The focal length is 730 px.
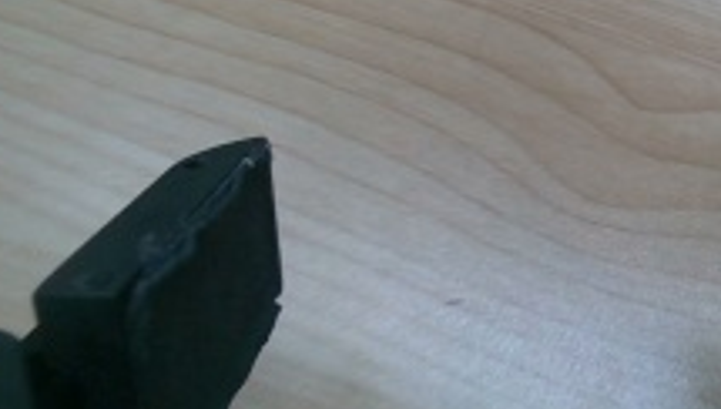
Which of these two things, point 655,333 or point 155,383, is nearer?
point 155,383

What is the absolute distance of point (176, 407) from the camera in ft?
0.250

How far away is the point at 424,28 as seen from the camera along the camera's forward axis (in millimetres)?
164

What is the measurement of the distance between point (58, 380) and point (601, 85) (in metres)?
0.117

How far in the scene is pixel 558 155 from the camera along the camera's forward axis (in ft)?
0.471

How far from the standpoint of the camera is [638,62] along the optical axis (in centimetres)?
15.1

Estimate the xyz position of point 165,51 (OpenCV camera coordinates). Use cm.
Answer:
(-4.3, -3.5, 17.2)

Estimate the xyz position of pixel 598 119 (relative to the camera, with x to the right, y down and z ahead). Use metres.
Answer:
(0.050, -0.018, 0.146)

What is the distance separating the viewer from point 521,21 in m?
0.160

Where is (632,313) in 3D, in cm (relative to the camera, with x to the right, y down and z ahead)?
(4.9, 2.0, 12.7)

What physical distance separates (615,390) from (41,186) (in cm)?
11.8

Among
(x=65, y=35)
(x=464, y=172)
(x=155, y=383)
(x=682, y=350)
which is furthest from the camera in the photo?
(x=65, y=35)

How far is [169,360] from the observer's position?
74 millimetres

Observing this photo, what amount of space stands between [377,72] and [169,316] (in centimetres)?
9.7

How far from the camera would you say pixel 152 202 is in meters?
0.083

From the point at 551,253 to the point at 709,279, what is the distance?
1.16 inches

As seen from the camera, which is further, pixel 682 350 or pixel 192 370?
pixel 682 350

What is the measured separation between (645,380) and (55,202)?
0.387 ft

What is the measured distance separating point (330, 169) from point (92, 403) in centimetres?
8.5

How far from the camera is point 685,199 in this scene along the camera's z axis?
13.5 centimetres

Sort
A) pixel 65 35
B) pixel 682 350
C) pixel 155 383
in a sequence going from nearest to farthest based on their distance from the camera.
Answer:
pixel 155 383 < pixel 682 350 < pixel 65 35

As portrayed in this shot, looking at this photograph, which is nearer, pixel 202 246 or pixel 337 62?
pixel 202 246

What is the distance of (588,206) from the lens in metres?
0.138
